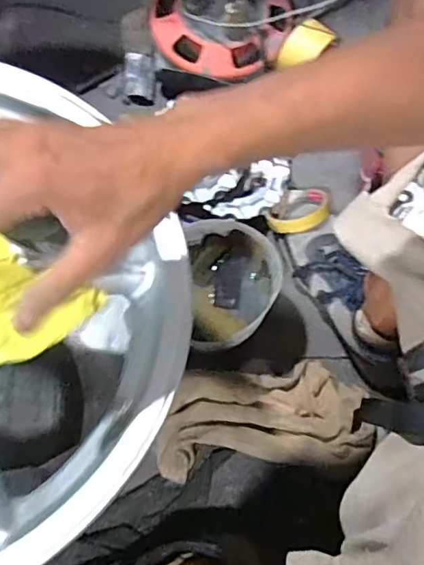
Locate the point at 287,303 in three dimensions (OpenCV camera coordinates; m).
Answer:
(0.105, 0.026, 0.741)

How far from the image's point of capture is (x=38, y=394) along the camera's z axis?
54.0cm

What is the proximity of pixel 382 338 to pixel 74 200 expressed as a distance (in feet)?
1.41

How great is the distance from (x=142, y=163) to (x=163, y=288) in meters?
0.15

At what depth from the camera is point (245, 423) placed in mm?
657

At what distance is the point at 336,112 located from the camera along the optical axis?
30.5cm

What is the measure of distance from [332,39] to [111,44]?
350 millimetres

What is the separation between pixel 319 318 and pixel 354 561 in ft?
1.21

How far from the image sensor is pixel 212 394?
2.199 ft

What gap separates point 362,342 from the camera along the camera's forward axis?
64.5 cm

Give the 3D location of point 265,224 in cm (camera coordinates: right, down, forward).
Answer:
(7.4, -8.0, 72.9)

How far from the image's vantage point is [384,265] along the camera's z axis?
474 mm

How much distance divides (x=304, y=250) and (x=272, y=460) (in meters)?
0.26

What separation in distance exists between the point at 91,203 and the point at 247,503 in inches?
19.15

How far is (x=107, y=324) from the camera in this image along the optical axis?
1.739 ft

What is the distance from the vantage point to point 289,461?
636mm

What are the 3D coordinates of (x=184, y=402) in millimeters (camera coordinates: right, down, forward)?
(-31, 141, 664)

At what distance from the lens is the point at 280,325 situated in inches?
28.93
